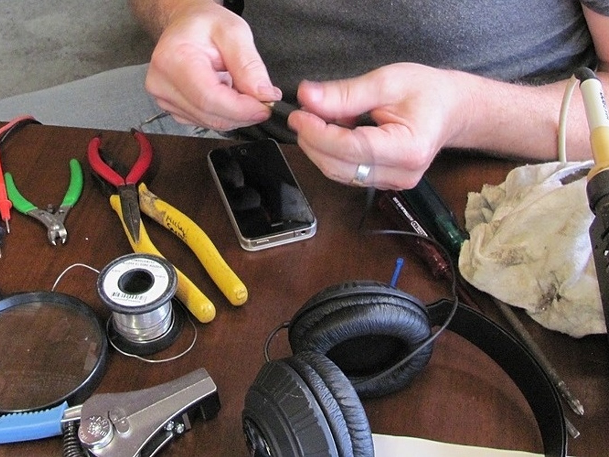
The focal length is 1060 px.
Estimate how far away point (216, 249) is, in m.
0.790
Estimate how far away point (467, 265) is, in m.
0.757
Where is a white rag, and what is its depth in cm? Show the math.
Pixel: (541, 243)
Edge pixels: (532, 316), (554, 162)
Size in the image = sqrt((554 - 532)**2 + (316 - 162)**2) = 156 px
True size ~ 10.8 cm
Distance = focal length * true size / size in the image = 1060 * 10.8 / 156 = 73.4 cm
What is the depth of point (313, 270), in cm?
77.9
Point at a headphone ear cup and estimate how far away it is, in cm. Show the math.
Pixel: (365, 334)
Edge pixels: (297, 313), (431, 353)
Size in the image = sqrt((431 - 297)**2 + (353 - 313)**2) = 140 px
True size ~ 8.8 cm
Distance = focal length * true size / size in the image = 1060 * 8.8 / 140 = 66.6 cm
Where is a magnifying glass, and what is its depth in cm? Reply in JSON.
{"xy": [24, 345], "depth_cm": 72.8}
